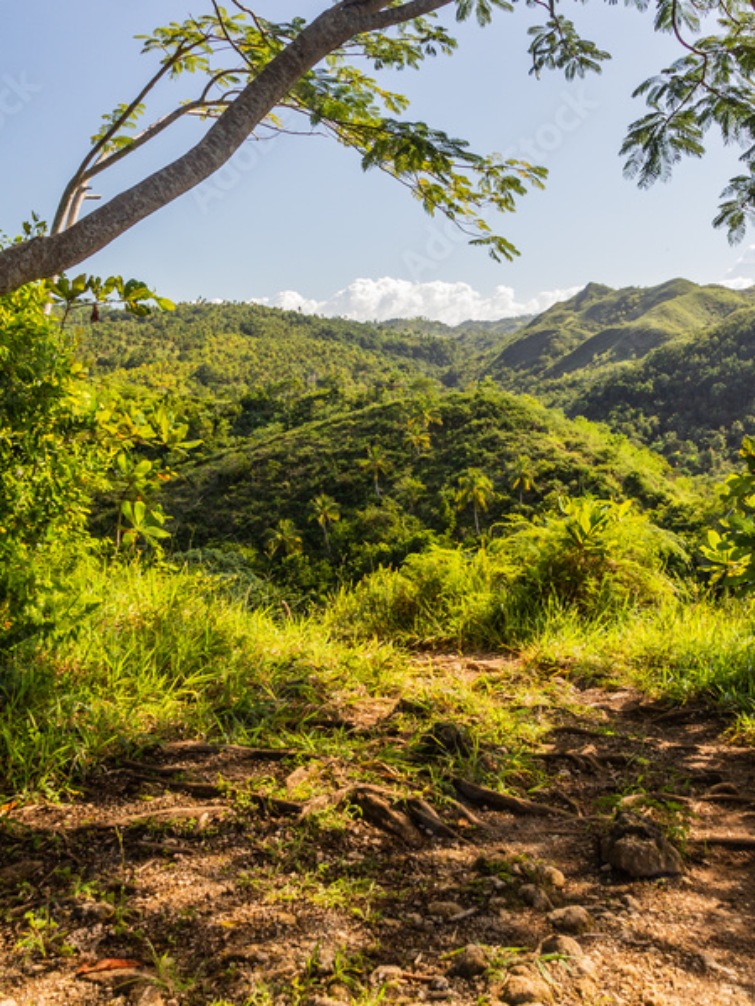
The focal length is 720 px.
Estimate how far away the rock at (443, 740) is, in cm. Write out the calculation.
Endpoints: (418, 740), (477, 747)
Actual span ≈ 24.1 cm
Span in pixels = √((477 - 418)² + (747 - 740)²) = 59 px
Depth = focal length · actual span / span in pixels = 720 · 24.1 / 59 = 294.1 cm
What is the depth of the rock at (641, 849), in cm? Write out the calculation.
Endpoints: (601, 856), (680, 856)
Actual span ≈ 23.3 cm
Span in pixels = 680 - 601 = 79 px
Depth = focal length · actual span / span in pixels = 720 · 23.3 / 79 = 212.4 cm
